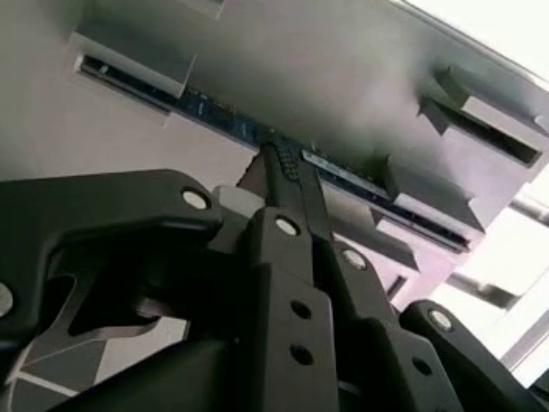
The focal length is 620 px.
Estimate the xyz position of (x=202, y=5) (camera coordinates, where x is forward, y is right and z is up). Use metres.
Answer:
(0.168, -0.020, 0.055)

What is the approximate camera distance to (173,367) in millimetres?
82

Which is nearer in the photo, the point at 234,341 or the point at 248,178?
the point at 234,341

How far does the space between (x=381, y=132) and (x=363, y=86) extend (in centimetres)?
1.8

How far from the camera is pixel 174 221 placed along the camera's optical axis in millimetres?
109

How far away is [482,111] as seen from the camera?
185 millimetres

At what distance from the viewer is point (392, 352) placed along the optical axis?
9.9 cm

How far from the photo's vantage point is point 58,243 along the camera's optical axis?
8.8 cm

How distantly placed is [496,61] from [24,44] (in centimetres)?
15.4

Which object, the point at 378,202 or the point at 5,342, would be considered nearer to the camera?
the point at 5,342

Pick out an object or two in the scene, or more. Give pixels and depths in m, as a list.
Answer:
- ram [213, 111]: 0.199 m

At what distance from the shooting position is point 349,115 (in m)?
0.211

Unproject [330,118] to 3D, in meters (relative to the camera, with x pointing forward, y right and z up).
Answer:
(0.211, 0.019, 0.029)

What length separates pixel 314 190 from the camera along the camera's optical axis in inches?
6.09

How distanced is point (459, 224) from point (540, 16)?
0.232ft

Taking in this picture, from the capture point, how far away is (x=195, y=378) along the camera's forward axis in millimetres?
82

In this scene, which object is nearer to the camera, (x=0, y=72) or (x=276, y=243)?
(x=276, y=243)

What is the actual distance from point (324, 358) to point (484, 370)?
4.0 cm
